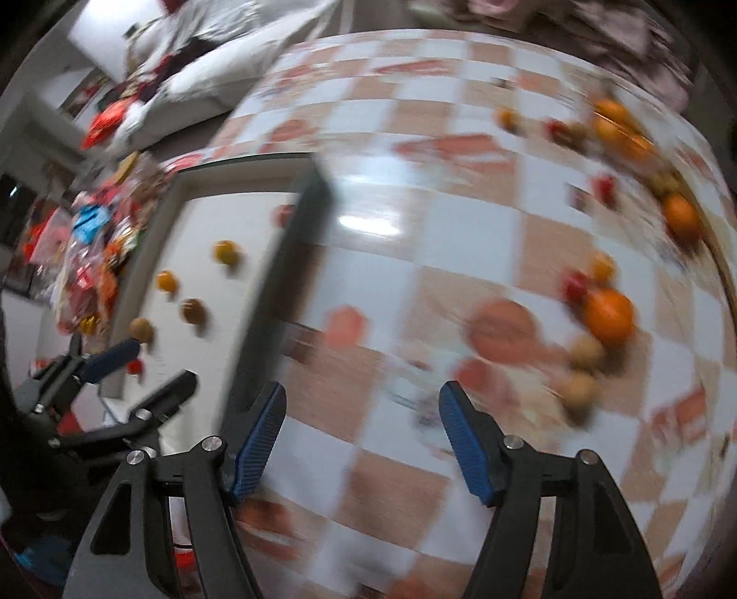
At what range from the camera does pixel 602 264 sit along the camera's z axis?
135 millimetres

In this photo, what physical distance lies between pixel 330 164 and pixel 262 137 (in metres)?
0.126

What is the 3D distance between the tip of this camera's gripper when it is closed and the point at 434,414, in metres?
0.059

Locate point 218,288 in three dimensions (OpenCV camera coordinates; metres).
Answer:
(-0.126, -0.023, 0.226)

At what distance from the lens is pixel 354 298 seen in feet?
0.635

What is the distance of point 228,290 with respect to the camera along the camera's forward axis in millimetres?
222

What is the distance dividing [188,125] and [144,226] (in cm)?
129.9

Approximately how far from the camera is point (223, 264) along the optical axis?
0.760ft

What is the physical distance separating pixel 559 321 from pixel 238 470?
18.9cm

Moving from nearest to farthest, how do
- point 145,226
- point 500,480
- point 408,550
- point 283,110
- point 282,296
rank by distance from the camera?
point 500,480, point 408,550, point 282,296, point 283,110, point 145,226

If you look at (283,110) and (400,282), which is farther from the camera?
(283,110)

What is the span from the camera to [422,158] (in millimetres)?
208

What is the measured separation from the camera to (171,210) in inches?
10.70

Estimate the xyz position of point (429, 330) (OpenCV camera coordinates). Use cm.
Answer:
(4.3, 1.0, 17.5)

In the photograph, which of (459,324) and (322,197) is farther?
(322,197)

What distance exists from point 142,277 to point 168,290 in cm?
7.1

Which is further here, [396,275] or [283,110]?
[283,110]

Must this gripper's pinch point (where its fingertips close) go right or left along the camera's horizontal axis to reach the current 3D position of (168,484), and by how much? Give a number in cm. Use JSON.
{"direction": "left", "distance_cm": 5.9}

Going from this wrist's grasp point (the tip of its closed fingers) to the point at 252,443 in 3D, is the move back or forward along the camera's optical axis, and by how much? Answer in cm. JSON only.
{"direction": "back", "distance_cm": 5.1}

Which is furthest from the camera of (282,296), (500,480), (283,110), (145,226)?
(145,226)

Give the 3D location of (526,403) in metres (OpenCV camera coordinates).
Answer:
(0.101, 0.054, 0.147)

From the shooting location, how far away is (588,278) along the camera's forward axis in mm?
137

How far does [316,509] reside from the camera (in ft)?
0.536

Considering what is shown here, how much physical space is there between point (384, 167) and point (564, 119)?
0.682 ft

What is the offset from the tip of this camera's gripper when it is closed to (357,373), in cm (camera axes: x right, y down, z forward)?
(-0.4, 0.1, 5.1)

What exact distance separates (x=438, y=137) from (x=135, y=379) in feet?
1.296

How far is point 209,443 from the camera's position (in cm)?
7.3
